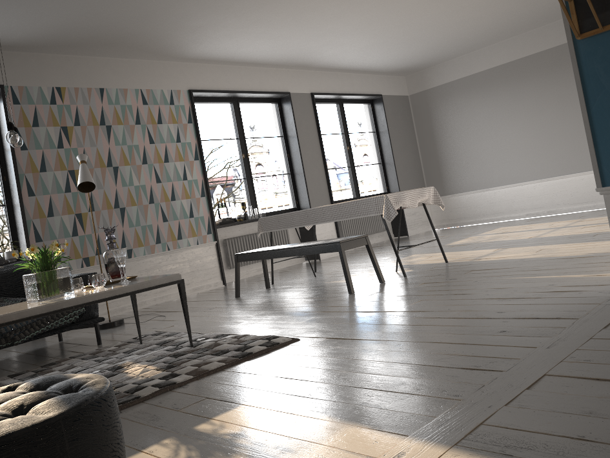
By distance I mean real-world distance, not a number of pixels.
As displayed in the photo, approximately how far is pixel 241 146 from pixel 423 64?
4.03 metres

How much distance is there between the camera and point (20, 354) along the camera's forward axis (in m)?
4.95

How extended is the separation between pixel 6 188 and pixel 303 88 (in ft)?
15.2

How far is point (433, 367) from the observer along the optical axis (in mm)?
2483

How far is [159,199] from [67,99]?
1552mm

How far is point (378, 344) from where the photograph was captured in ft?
9.97

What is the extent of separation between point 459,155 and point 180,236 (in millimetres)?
5584

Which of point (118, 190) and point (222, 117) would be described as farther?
point (222, 117)

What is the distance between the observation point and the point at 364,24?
7216 mm

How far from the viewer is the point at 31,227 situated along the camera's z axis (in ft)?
19.6

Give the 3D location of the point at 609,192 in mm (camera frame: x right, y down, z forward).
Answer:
(1634, -198, 3054)

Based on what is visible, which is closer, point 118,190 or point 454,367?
point 454,367

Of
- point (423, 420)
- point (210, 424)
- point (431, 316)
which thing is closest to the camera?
point (423, 420)

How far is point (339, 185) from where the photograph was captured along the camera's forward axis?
55112 millimetres

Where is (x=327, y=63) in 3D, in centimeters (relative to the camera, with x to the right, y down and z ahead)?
(36, -260, 885)

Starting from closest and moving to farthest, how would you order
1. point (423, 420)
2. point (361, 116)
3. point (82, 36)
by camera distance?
point (423, 420)
point (82, 36)
point (361, 116)

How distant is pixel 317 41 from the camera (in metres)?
7.56

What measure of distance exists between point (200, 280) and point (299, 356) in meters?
4.40

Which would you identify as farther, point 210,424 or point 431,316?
point 431,316

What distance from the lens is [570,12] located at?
305 centimetres

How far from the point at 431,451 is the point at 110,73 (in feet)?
20.4

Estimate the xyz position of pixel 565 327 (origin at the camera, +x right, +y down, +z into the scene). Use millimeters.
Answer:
(1219, 461, 2709)

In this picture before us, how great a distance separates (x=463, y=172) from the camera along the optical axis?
1033cm
